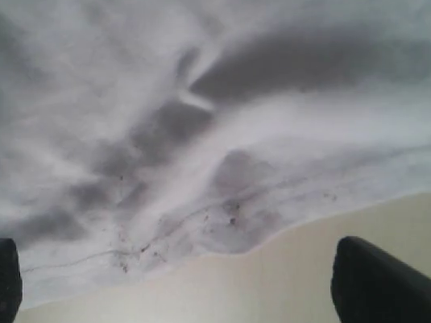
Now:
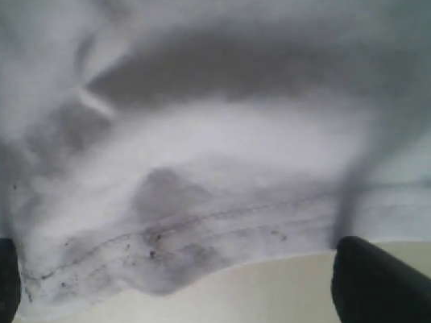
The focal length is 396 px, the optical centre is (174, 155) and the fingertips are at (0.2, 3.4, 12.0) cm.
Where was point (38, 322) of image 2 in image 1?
[133, 287]
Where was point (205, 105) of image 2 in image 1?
[276, 97]
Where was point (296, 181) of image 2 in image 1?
[345, 152]
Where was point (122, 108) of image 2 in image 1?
[220, 103]
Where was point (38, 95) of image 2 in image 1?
[145, 99]
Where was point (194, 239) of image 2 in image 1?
[264, 206]
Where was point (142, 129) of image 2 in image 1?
[232, 119]
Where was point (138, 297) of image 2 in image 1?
[214, 259]
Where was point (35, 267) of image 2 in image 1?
[137, 243]
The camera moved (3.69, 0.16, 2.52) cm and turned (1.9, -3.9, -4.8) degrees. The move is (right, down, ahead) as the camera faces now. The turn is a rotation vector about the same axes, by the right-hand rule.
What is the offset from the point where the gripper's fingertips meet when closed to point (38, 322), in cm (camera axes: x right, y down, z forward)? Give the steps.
Match in image 1: (133, 287)
Lens distortion: small
With the camera's turn undone = (133, 287) rotated by (-1.9, 3.9, 4.8) degrees = (148, 298)
Shift in x = 148 − 38 = 110 px
Pixels from centre = 148 − 174 = -26 px
Depth = (focal length × move right − pixels from centre × move ahead) / shift = (396 × 3.69 − (-26) × 2.52) / 110 = (1461.24 − (-65.52)) / 110 = 1526.76 / 110 = 13.9 cm
Right of the camera = (x − centre x) × depth / focal length = (38 − 174) × 13.9 / 396 = -4.8 cm
Down from the camera = (y − centre y) × depth / focal length = (322 − 155) × 13.9 / 396 = 5.9 cm
Offset = (right, down, depth) − fingertips = (-4.8, 5.9, 13.9) − (0.2, 3.4, 12.0) = (-5.0, 2.5, 1.9) cm
Is that point where the fingertips would close? no
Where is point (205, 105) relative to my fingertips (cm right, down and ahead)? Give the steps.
Match in image 1: (276, 97)
Lens distortion: small
With the camera's turn undone = (276, 97) rotated by (-1.9, 3.9, 4.8) degrees = (309, 119)
Shift in x = 309 − 205 = 104 px
Pixels from centre = 309 − 174 = 135 px
Depth = (focal length × move right − pixels from centre × move ahead) / shift = (396 × 3.69 − 135 × 2.52) / 104 = (1461.24 − 340.2) / 104 = 1121.04 / 104 = 10.8 cm
Right of the camera = (x − centre x) × depth / focal length = (205 − 174) × 10.8 / 396 = 0.8 cm
Down from the camera = (y − centre y) × depth / focal length = (105 − 155) × 10.8 / 396 = -1.4 cm
Offset = (right, down, depth) − fingertips = (0.8, -1.4, 10.8) − (0.2, 3.4, 12.0) = (0.6, -4.8, -1.2) cm
Is that point where the fingertips would close? no
